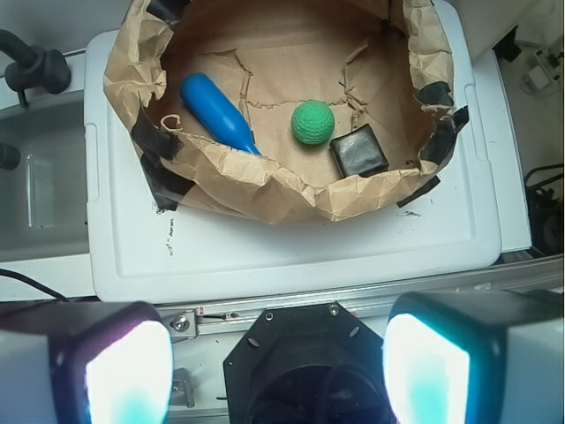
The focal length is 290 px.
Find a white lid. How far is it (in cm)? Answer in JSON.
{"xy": [291, 256], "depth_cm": 28.8}
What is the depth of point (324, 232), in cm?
28.8
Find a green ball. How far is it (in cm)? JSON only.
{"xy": [313, 121], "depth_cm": 26.1}
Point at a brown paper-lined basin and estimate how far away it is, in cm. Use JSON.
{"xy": [265, 190], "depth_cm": 18.8}
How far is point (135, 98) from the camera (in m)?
0.19
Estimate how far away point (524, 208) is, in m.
0.28
